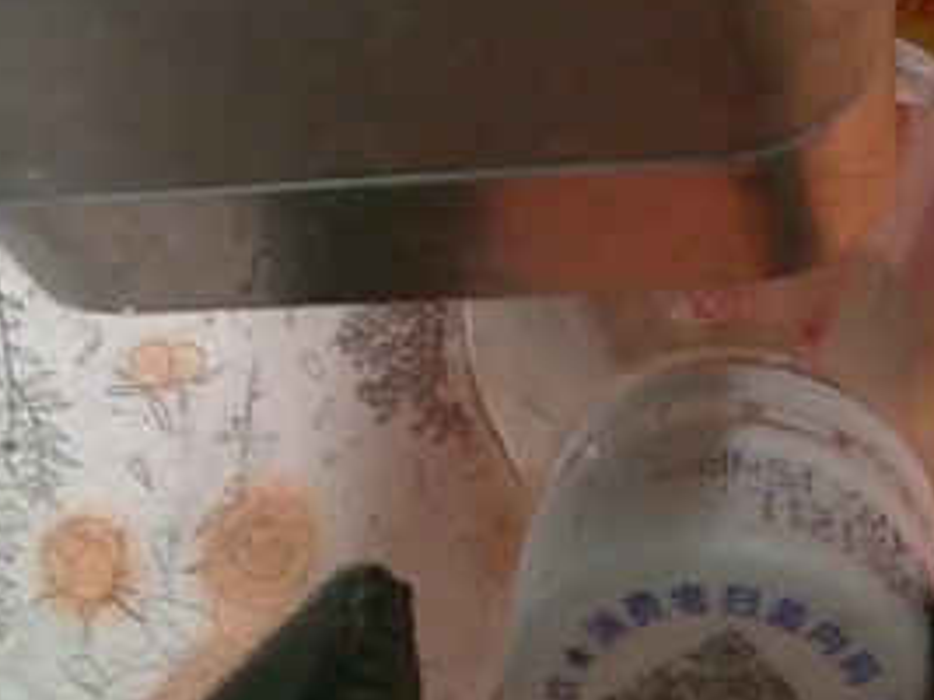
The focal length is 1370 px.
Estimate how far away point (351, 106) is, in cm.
4.7
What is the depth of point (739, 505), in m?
0.08
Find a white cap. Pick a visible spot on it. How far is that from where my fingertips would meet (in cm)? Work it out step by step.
Where the fingertips would meet: at (677, 619), depth ≈ 9.6 cm
White cap: at (718, 677), depth ≈ 8.5 cm
Forward = object depth - fingertip depth = 8.5 - 9.6 = -1.1 cm
Right of the fingertips ≈ 0.2 cm
Down from the fingertips ≈ 0.0 cm
Distance = sqrt(forward^2 + right^2 + down^2) = sqrt((-1.1)^2 + 0.2^2 + 0.0^2) = 1.1 cm
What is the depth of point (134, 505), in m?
0.30
